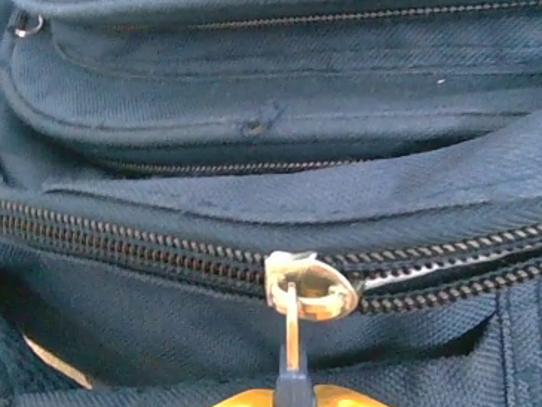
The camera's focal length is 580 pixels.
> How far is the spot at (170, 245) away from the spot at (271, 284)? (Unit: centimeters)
Around 2.3 cm.
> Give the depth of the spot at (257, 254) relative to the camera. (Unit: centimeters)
I'd estimate 9.8 cm.
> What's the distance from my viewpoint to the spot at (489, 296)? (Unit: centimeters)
I'd say 9.9 cm.
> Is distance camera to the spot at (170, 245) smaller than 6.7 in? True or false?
true
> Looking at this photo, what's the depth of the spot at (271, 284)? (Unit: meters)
It's about 0.093 m away.
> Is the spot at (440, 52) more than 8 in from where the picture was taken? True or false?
false
